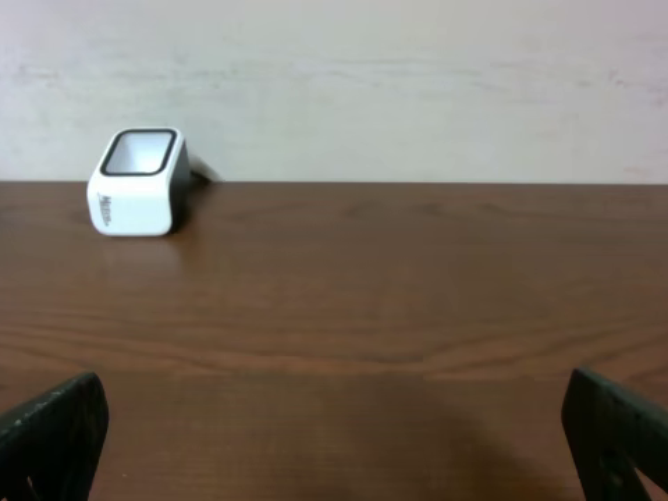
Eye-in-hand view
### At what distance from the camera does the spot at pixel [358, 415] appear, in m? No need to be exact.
0.29 m

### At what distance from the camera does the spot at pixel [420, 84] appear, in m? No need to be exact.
0.55 m

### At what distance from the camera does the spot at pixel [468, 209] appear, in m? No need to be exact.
0.55 m

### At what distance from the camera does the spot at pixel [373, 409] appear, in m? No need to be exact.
0.30 m

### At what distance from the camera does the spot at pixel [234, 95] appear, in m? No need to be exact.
0.56 m

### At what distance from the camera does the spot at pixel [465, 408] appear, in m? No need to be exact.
0.30 m

